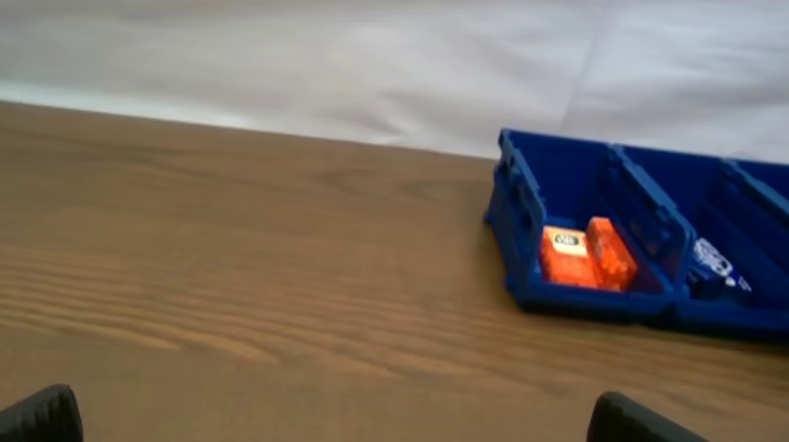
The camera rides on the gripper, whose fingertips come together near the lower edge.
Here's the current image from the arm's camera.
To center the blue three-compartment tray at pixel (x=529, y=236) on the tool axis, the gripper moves 12.8 centimetres to the right and 9.7 centimetres down.
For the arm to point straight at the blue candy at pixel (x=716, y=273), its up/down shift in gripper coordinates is 12.0 centimetres down.
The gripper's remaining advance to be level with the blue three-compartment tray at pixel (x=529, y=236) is 26.9 centimetres.
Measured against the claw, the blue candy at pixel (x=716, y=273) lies right.
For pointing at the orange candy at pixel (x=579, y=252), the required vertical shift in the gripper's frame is down.
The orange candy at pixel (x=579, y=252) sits 35.6 centimetres from the gripper's fingertips.
